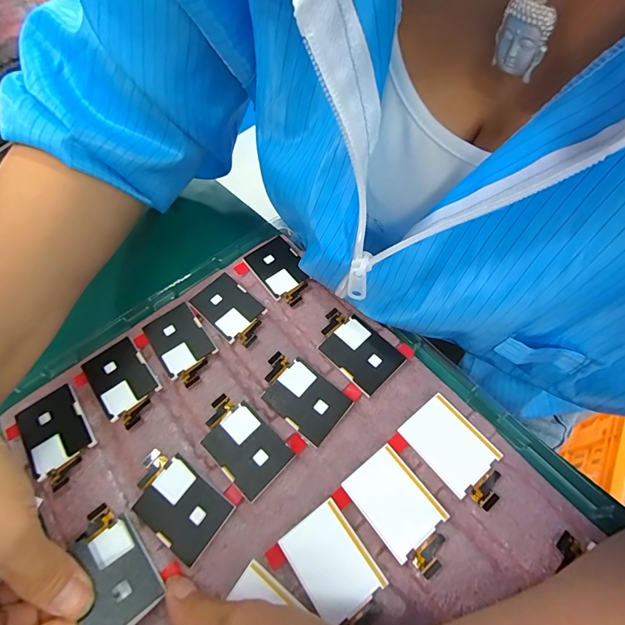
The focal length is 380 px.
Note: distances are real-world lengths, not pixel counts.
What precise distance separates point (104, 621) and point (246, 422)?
109 millimetres

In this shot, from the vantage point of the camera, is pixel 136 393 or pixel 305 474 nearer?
pixel 305 474

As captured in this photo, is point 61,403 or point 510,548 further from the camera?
point 61,403

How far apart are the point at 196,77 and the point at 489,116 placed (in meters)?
0.160

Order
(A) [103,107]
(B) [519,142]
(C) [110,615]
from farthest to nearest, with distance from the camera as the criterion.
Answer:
(A) [103,107]
(C) [110,615]
(B) [519,142]

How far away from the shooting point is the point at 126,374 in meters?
0.248

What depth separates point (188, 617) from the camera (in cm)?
16.9

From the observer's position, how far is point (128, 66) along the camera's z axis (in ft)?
0.658

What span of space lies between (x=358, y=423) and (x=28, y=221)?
0.709 ft

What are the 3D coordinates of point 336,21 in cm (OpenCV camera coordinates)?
(0.7, -8.8, 11.5)

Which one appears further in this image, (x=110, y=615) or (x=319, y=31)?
(x=110, y=615)

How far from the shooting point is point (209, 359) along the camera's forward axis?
0.252 meters

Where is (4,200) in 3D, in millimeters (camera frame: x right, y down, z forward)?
(-167, -61, 206)

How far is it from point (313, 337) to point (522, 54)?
18.1 centimetres

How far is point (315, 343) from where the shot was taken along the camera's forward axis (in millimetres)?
256

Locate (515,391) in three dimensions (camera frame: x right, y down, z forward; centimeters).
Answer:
(16.6, 6.5, 31.0)

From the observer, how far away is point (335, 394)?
0.232 m

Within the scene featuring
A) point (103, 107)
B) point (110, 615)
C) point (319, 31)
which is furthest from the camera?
point (103, 107)

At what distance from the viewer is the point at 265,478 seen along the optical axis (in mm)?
210

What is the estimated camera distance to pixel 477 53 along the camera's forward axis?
0.556ft

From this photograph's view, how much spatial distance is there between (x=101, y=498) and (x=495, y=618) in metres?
0.202

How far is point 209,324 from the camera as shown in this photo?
0.267 metres

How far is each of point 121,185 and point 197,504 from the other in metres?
0.202
